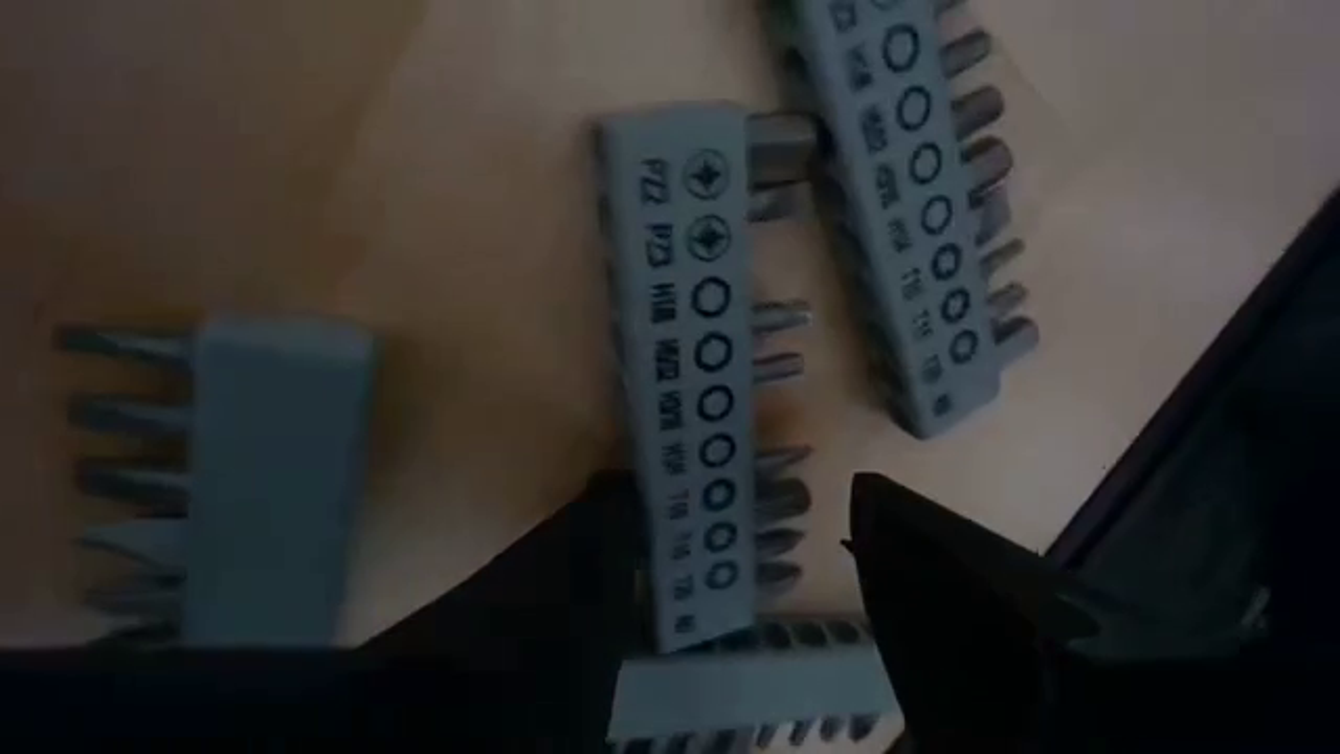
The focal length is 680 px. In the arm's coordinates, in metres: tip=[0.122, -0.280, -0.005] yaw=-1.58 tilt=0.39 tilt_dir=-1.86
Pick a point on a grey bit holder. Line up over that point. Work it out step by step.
Grey bit holder: at (696, 398)
Going straight down, the gripper lands at: (737, 500)
Gap right in the picture ~ -0.009 m
Gap up in the picture ~ 0.022 m
Picture right, in the arm's axes = (cos(yaw), sin(yaw)) = (cos(-1.58), sin(-1.58)) = (-0.009, -1.000)
Picture up, in the arm's axes = (-sin(yaw), cos(yaw)) = (1.000, -0.009)
Move = gap right * picture right + gap up * picture up = -0.009 * (-0.009, -1.000) + 0.022 * (1.000, -0.009) = (0.022, 0.009) m
New position = tip + move = (0.122, -0.280) + (0.022, 0.009) = (0.144, -0.271) m
Length of the move = sqrt(0.022**2 + 0.009**2) = 0.024 m
Lined up before the move (within 0.02 m)? 0.024 >= 0.02, so no
